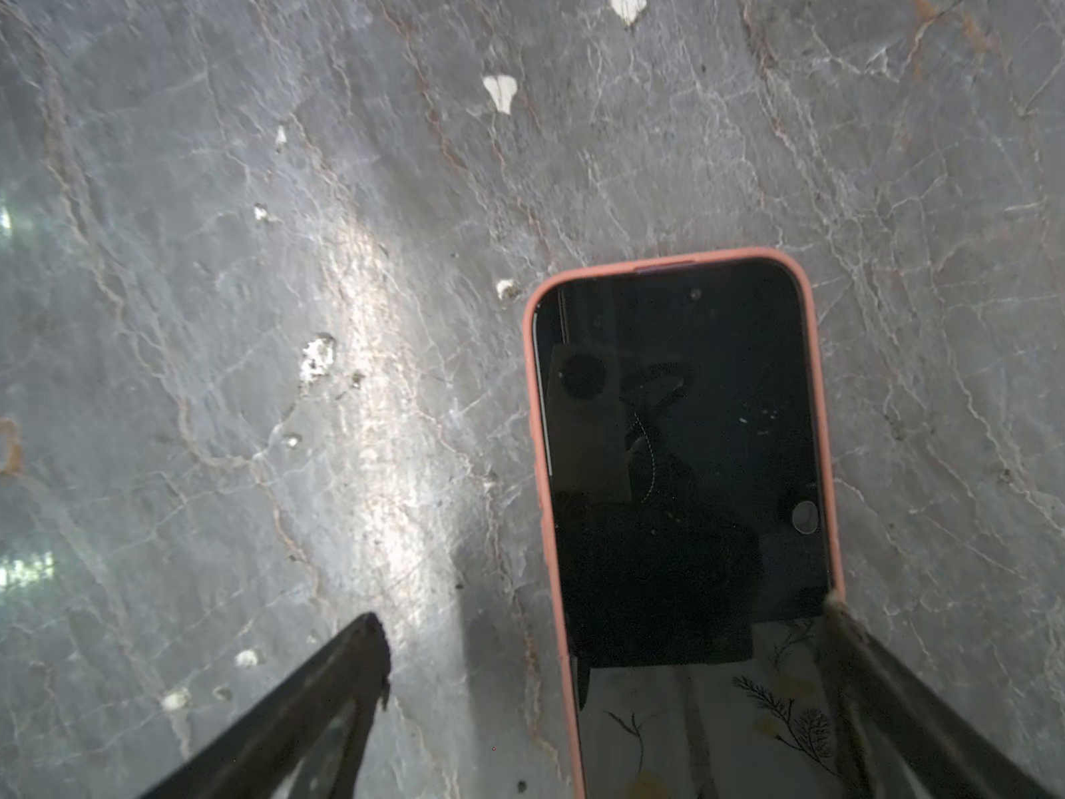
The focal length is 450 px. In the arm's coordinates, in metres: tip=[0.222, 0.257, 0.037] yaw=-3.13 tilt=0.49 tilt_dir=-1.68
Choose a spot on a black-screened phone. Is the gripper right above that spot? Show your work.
Black-screened phone: at (682, 450)
Going straight down, the gripper lands at: (587, 589)
Gap right in the picture ≈ 0.025 m
Gap up in the picture ≈ 0.035 m
Picture right, in the arm's axes = (cos(yaw), sin(yaw)) = (cos(-3.13), sin(-3.13)) = (-1.000, -0.012)
Picture up, in the arm's axes = (-sin(yaw), cos(yaw)) = (0.012, -1.000)
Move = gap right × picture right + gap up × picture up = 0.025 × (-1.000, -0.012) + 0.035 × (0.012, -1.000) = (-0.025, -0.035) m
New position = tip + move = (0.222, 0.257) + (-0.025, -0.035) = (0.197, 0.222) m
Length of the move = √((-0.025)² + (-0.035)²) = 0.043 m
Lined up (within 0.02 m)? 0.043 ≥ 0.02, so no
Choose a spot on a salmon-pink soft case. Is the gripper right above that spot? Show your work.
Salmon-pink soft case: at (540, 485)
Going straight down, the gripper lands at: (587, 589)
Gap right in the picture ≈ -0.012 m
Gap up in the picture ≈ 0.027 m
Picture right, in the arm's axes = (cos(yaw), sin(yaw)) = (cos(-3.13), sin(-3.13)) = (-1.000, -0.012)
Picture up, in the arm's axes = (-sin(yaw), cos(yaw)) = (0.012, -1.000)
Move = gap right × picture right + gap up × picture up = -0.012 × (-1.000, -0.012) + 0.027 × (0.012, -1.000) = (0.012, -0.027) m
New position = tip + move = (0.222, 0.257) + (0.012, -0.027) = (0.234, 0.230) m
Length of the move = √(0.012² + (-0.027)²) = 0.030 m
Lined up (within 0.02 m)? 0.030 ≥ 0.02, so no
